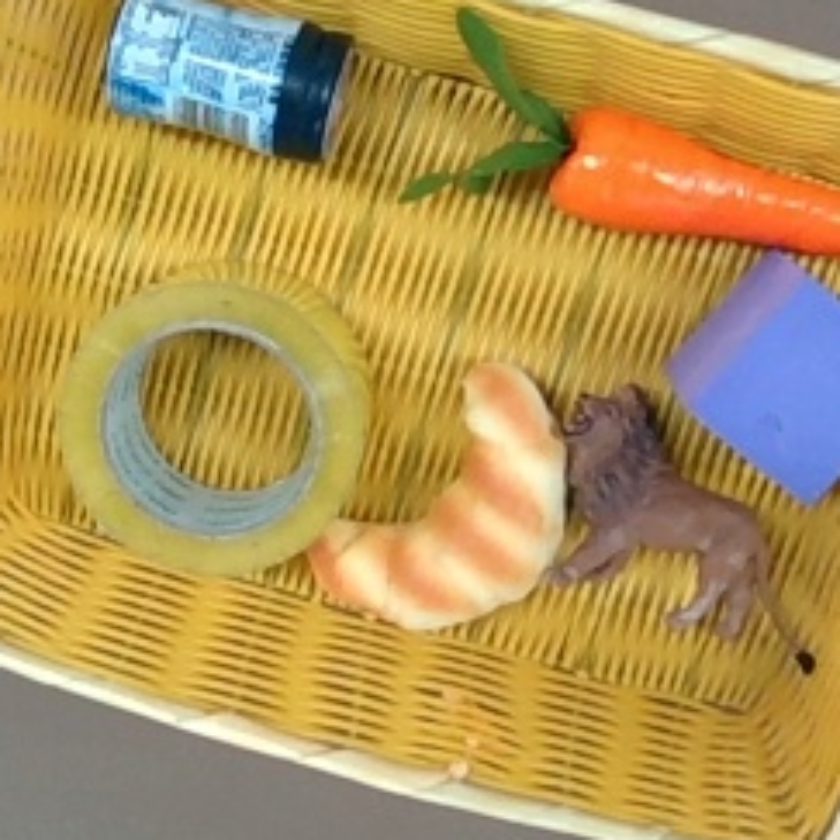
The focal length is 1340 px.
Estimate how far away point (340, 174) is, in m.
0.511
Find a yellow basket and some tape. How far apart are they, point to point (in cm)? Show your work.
Yellow basket: pixel (565, 713), depth ≈ 53.3 cm
Tape: pixel (202, 527), depth ≈ 50.8 cm
Offset across the image ≈ 15.9 cm
Depth offset = 53.3 - 50.8 = 2.5 cm
Distance = √(offset across the image² + depth offset²) = √(15.9² + 2.5²) = 16.1 cm
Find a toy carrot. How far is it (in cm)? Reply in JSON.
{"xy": [627, 171], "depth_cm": 47.2}
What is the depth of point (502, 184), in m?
0.508
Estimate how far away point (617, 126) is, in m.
0.470
